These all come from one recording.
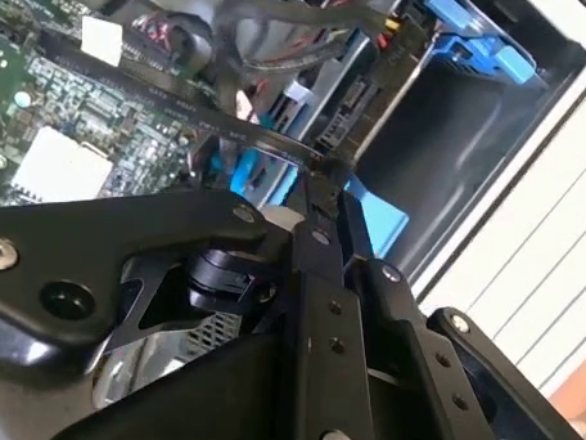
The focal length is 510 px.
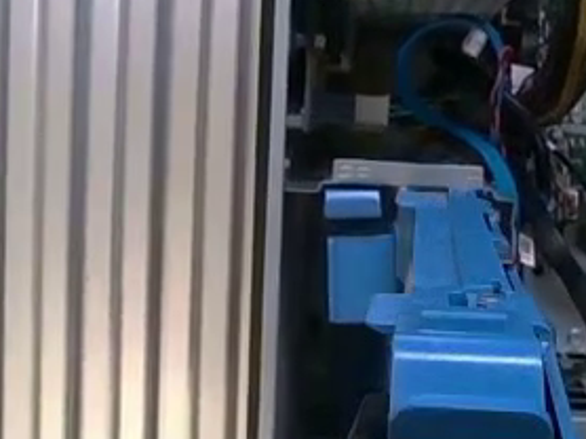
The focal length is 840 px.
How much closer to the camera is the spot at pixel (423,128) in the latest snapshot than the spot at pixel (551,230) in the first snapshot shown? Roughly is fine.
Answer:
9 cm
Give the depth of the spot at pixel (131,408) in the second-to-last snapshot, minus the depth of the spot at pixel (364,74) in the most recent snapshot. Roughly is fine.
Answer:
-24 cm
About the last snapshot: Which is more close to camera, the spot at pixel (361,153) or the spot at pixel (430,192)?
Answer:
the spot at pixel (430,192)
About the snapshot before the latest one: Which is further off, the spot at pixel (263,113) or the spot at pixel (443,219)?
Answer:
the spot at pixel (263,113)
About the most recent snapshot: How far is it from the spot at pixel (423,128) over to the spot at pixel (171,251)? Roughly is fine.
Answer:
17 cm
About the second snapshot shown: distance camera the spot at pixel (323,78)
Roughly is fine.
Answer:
27 cm
